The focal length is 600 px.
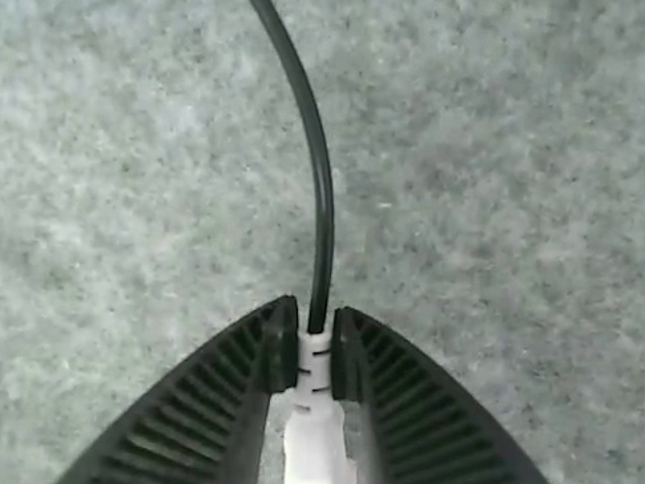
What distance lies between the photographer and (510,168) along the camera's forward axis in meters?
0.127

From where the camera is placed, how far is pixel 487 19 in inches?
4.88

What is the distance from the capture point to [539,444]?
0.134 meters

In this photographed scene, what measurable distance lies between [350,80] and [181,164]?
0.041m

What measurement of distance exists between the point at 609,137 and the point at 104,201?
110 mm

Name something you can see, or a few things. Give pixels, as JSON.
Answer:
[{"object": "black cord", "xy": [313, 132]}]

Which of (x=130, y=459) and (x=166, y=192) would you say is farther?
(x=166, y=192)

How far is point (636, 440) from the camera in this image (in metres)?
0.133

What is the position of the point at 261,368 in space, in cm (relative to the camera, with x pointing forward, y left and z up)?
(10.7, 1.1, -2.2)

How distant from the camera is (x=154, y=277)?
0.136 m

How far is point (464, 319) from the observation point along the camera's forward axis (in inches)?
5.19

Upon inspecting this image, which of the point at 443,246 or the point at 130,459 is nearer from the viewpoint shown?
the point at 130,459

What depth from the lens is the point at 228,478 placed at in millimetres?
86

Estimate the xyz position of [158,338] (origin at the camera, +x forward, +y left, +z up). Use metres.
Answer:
(0.138, 0.037, -0.022)

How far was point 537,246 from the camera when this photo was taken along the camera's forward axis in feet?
0.421

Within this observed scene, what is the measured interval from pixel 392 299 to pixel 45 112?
86 millimetres

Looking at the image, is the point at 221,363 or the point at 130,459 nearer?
the point at 130,459

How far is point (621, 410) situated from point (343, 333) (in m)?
0.067
